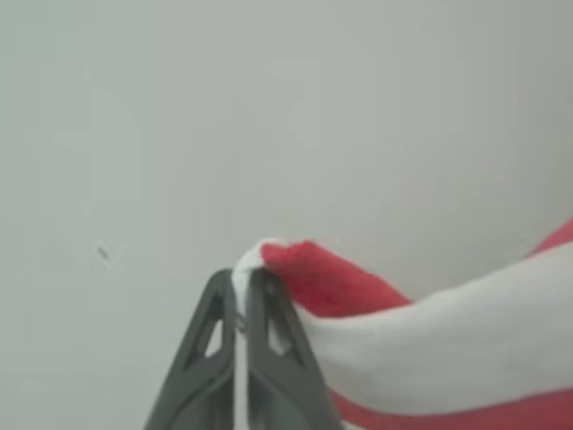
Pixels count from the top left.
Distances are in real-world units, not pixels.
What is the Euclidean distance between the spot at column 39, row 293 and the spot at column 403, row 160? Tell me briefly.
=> Close to 13.5 in.
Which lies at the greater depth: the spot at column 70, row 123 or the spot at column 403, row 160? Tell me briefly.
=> The spot at column 403, row 160 sits farther back.
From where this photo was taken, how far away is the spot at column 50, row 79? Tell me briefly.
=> The spot at column 50, row 79 sits about 15.0 in away.
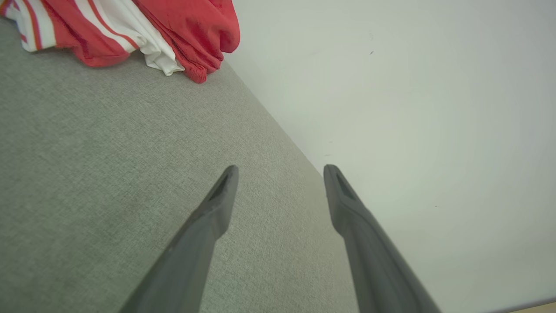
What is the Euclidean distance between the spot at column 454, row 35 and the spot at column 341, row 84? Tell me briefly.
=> Close to 10.8 in.
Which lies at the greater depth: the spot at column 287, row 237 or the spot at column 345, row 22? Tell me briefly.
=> The spot at column 345, row 22 sits farther back.
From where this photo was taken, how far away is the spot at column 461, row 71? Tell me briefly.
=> The spot at column 461, row 71 sits about 20.5 in away.
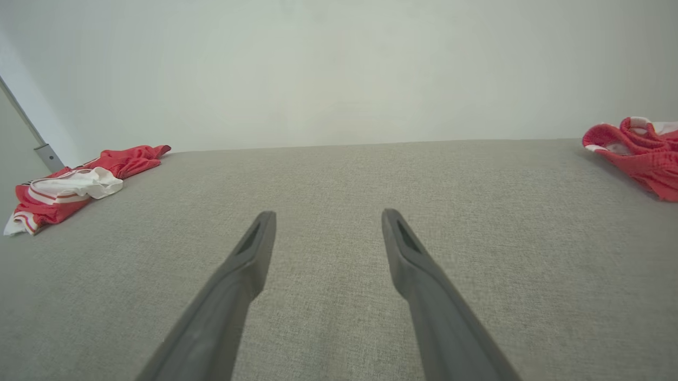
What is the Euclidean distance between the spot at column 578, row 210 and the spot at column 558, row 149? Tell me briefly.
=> Close to 6.1 in.
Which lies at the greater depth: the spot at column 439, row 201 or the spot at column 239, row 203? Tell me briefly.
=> The spot at column 239, row 203 sits farther back.
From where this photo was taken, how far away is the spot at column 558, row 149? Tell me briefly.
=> The spot at column 558, row 149 sits about 13.4 in away.
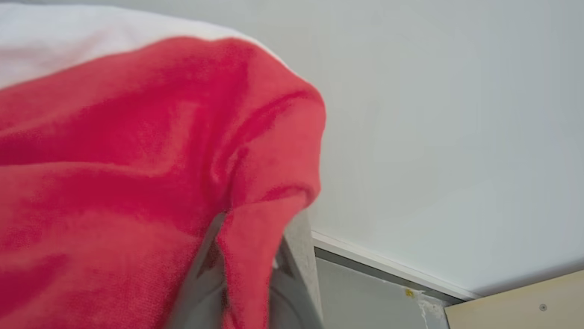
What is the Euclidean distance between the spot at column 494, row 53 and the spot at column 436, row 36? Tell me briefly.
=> Close to 2.3 in.
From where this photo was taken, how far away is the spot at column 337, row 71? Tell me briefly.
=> The spot at column 337, row 71 sits about 14.0 in away.
